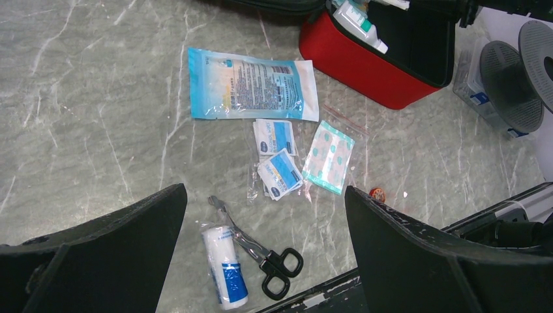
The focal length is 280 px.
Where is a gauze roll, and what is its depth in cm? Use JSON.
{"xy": [225, 270], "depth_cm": 29.0}
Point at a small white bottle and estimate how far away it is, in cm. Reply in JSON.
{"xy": [348, 15], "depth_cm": 41.5}
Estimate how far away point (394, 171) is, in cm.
45.0
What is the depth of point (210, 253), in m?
0.296
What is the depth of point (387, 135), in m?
0.461
